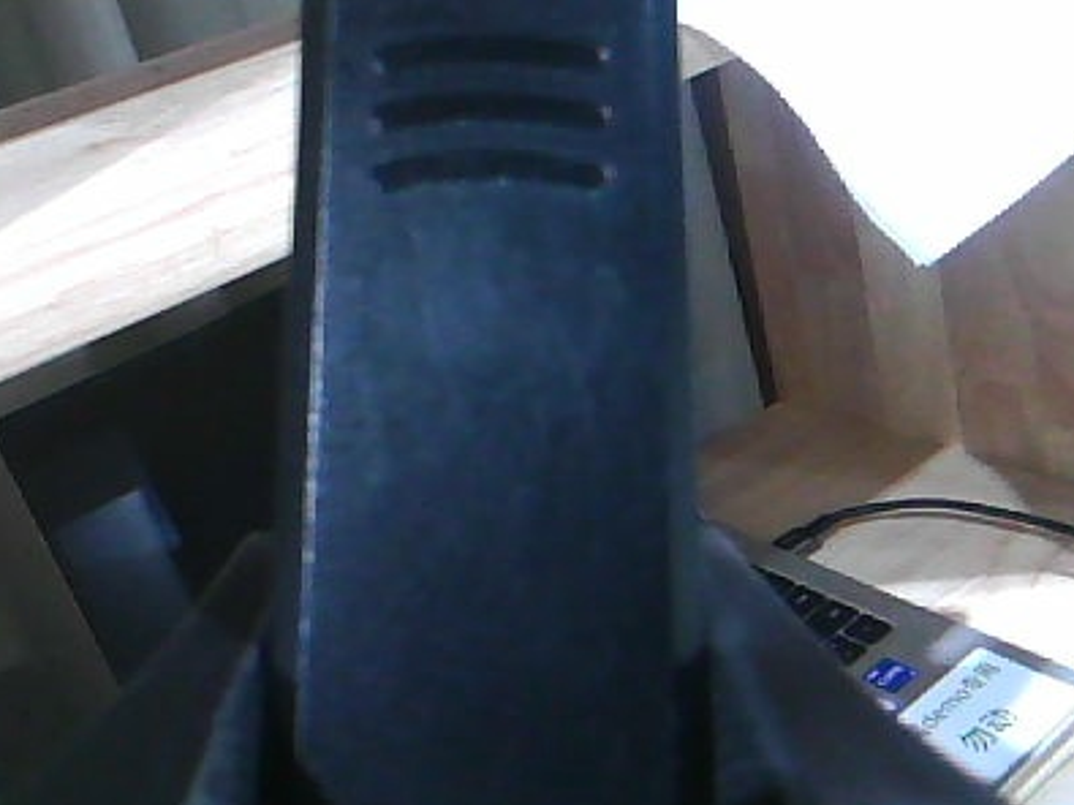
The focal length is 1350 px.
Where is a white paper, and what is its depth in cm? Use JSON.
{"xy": [993, 711], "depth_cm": 59.2}
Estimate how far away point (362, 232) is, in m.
0.098
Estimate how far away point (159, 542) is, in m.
0.598
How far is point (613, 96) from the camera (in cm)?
10.2
